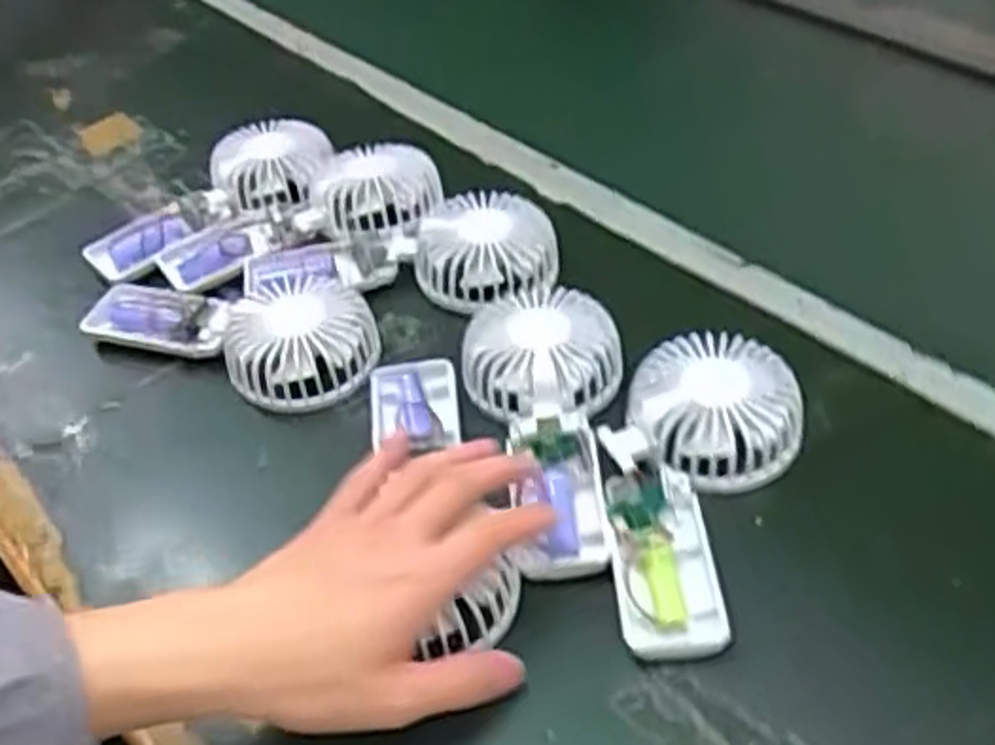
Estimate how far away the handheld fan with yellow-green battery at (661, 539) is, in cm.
51.3
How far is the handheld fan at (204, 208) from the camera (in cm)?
71.0
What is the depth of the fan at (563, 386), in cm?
54.3
